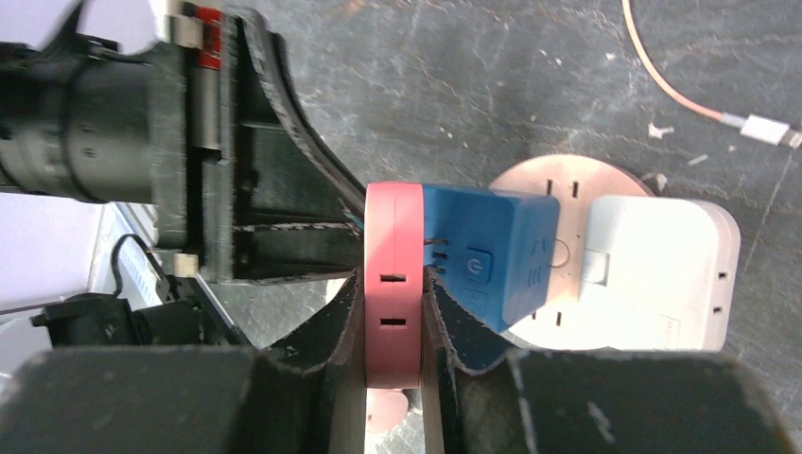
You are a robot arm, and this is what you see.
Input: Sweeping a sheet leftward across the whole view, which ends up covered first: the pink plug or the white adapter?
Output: The white adapter.
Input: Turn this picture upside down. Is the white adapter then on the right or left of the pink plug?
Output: Left.
